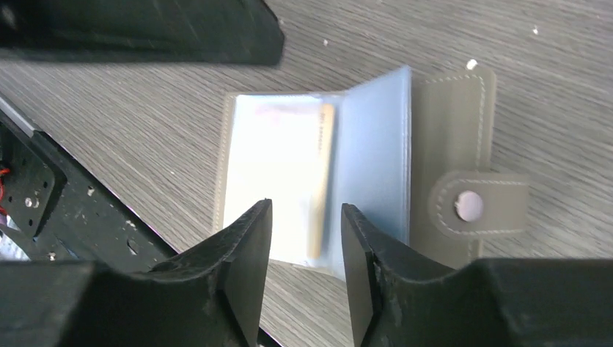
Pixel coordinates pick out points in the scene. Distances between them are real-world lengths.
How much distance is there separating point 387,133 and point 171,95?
0.17 metres

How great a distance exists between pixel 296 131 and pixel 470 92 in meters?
0.09

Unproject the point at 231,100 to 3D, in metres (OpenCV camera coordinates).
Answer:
(-0.050, -0.049, 0.212)

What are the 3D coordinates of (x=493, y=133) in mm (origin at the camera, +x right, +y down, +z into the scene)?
(90, -19, 150)

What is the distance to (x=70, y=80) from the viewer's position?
28.6 centimetres

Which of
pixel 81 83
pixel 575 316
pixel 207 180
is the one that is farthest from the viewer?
pixel 81 83

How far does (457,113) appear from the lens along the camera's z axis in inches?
4.97

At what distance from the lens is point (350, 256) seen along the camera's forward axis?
107mm

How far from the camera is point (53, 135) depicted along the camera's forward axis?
0.29m

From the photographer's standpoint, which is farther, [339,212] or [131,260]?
[131,260]

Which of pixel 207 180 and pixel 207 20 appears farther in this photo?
pixel 207 180

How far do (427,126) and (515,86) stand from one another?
5.3cm

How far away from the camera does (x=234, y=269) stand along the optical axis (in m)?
0.08

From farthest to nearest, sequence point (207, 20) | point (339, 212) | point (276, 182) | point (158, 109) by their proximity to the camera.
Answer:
point (158, 109) > point (276, 182) > point (339, 212) > point (207, 20)

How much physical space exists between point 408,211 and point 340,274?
0.07 meters

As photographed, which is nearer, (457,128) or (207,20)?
(207,20)

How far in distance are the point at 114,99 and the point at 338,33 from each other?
193mm

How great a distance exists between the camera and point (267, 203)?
0.14 metres

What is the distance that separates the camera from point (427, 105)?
0.440ft

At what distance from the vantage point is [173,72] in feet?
0.77

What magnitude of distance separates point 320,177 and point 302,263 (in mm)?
52

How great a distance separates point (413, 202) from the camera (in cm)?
13.4

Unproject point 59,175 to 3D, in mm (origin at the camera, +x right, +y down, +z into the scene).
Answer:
(-218, 2, 278)
